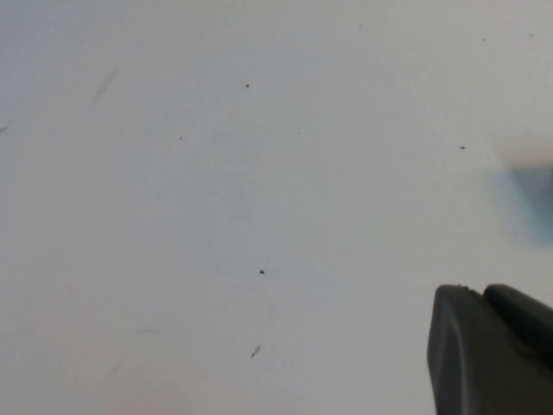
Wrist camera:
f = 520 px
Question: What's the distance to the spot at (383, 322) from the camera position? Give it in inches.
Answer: 9.4 in

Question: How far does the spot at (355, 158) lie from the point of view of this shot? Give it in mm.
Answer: 310 mm

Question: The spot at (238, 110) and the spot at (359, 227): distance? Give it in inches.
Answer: 5.0 in

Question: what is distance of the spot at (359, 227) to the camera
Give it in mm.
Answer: 283 mm

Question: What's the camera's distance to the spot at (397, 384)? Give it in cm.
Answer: 21.9 cm

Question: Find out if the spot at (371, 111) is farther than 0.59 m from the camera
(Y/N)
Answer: N

